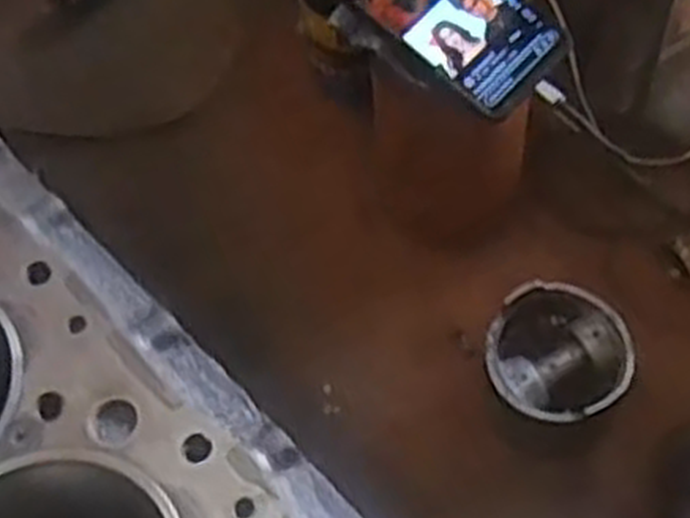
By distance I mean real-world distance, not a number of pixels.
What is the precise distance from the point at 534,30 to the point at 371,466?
0.314 m

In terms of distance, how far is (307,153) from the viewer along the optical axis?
33.24 inches

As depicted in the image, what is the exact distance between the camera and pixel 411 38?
629 millimetres

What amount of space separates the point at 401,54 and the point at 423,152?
0.079 meters

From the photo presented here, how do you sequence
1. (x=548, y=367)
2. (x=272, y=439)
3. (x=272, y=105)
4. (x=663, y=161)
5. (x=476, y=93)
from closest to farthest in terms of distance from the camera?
(x=272, y=439), (x=476, y=93), (x=548, y=367), (x=663, y=161), (x=272, y=105)

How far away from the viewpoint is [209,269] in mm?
801

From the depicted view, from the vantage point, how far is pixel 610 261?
78.4 cm

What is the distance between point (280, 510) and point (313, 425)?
0.337 m

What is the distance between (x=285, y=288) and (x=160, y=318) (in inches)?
13.32

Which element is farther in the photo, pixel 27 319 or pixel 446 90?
pixel 446 90

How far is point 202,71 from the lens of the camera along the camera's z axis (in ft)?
2.931

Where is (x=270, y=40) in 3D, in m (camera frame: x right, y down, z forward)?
(-0.062, -0.183, 0.893)

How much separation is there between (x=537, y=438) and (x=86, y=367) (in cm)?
38.2

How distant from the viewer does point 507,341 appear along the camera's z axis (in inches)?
28.67

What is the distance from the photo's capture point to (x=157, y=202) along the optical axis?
839mm

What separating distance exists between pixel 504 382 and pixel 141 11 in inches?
18.53

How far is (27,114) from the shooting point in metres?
0.880

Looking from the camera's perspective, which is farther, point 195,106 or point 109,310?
point 195,106

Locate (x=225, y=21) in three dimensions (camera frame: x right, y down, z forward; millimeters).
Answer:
(-101, -201, 904)

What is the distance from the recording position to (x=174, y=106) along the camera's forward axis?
885mm

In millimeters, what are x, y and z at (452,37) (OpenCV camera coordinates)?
(64, -133, 627)

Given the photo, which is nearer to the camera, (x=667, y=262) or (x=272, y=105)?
(x=667, y=262)

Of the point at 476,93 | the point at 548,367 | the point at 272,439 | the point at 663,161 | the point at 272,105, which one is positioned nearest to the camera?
the point at 272,439
